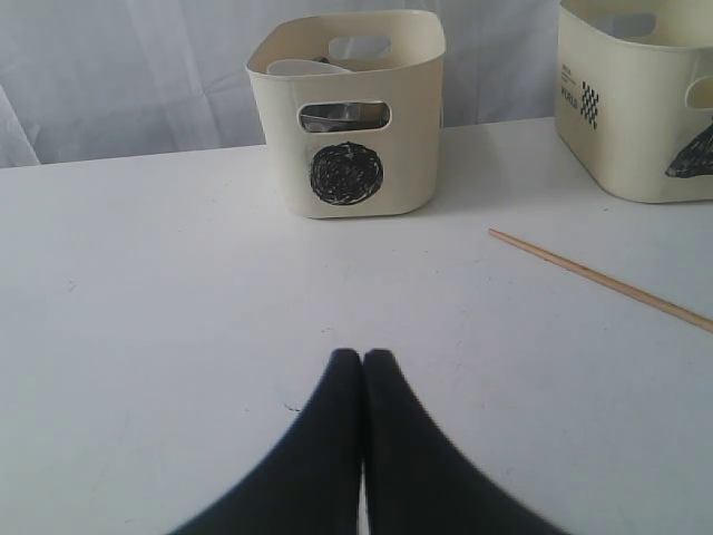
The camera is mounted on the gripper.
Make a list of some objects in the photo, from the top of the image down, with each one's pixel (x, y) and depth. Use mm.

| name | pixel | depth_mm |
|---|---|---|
| beige storage bin | [634, 105] | 456 |
| beige storage bin | [391, 168] | 489 |

